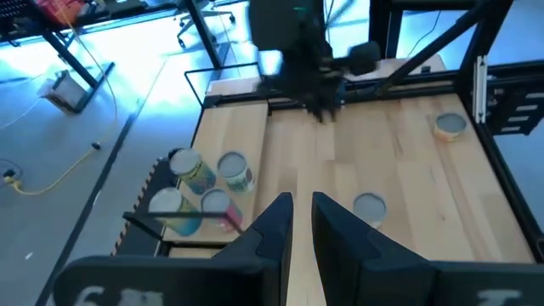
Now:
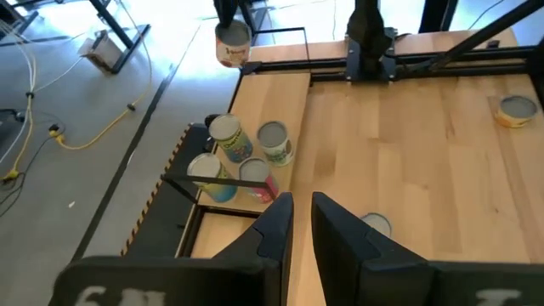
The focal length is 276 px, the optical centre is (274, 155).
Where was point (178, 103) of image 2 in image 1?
[144, 138]
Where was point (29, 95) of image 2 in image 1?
out of view
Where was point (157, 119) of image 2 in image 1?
[124, 156]
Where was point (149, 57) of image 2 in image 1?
[113, 94]
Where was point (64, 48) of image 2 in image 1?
[21, 90]
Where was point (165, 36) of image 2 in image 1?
[130, 73]
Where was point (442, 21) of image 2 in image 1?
[386, 50]
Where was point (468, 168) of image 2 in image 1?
[416, 181]
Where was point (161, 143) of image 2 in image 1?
[129, 180]
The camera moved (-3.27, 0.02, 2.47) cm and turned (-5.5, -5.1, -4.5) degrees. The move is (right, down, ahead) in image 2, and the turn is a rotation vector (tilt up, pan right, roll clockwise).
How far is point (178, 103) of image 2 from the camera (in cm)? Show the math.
Same point in image 1: (144, 138)
Lens distortion: small
With the camera's turn undone = (144, 138) rotated by (5.5, 5.1, 4.5) degrees = (174, 103)
Parallax in x = 174 - 178 = -4 px, too small to triangulate
Estimated depth: about 218.3 cm
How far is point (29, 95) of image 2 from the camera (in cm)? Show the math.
Same point in image 1: out of view, so can't triangulate
Estimated depth: about 273.5 cm
